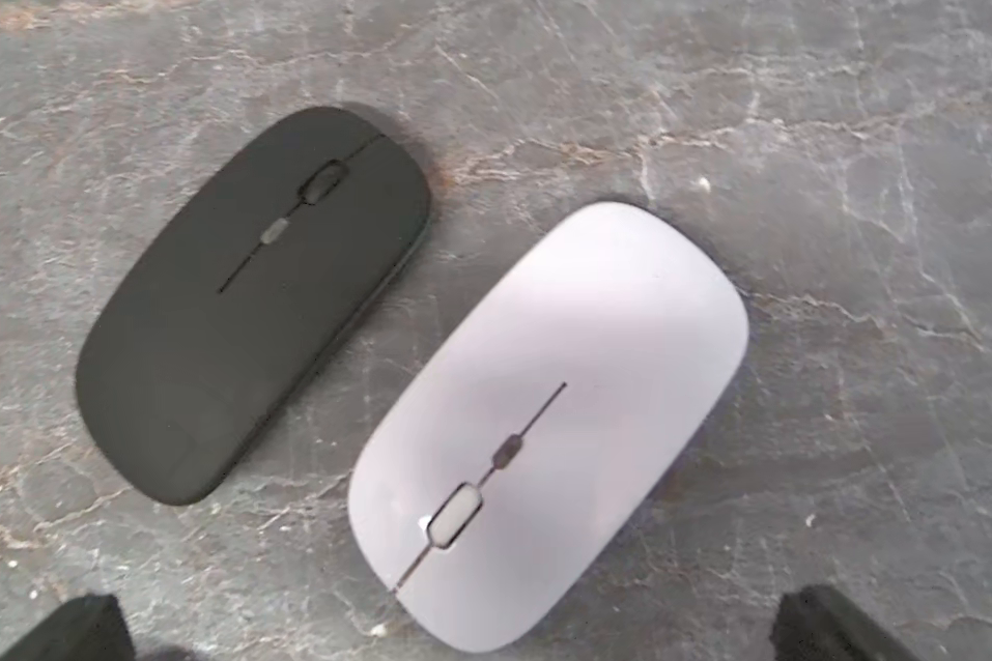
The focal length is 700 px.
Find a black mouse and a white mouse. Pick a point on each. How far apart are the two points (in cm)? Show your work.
Black mouse: at (261, 270), depth ≈ 18.1 cm
White mouse: at (523, 443), depth ≈ 16.1 cm
Gap across the image ≈ 7.6 cm
Depth gap = 18.1 − 16.1 = 2.0 cm
Total distance = √(gap across the image² + depth gap²) = √(7.6² + 2.0²) = 7.9 cm
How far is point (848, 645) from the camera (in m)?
0.082
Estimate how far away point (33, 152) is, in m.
0.229
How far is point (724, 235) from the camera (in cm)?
19.6
